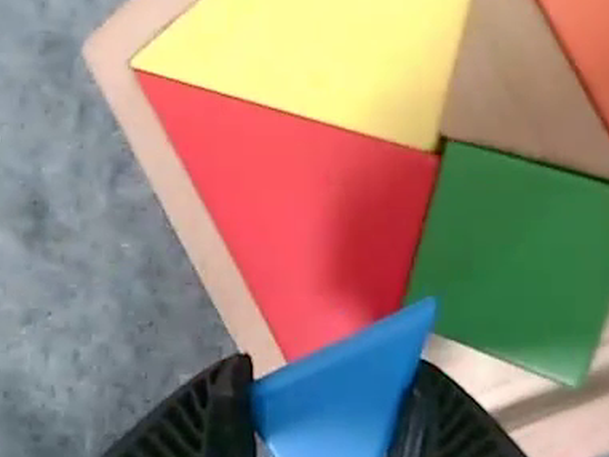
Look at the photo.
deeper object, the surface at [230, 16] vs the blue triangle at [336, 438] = The surface at [230, 16].
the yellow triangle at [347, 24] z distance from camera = 134 mm.
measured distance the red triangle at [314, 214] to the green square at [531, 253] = 43 mm.
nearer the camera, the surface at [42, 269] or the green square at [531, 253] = The green square at [531, 253].
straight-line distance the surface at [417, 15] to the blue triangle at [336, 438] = 74 mm.
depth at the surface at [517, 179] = 122 mm.
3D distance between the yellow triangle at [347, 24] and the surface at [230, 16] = 25 mm.
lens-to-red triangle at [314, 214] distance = 142 mm.
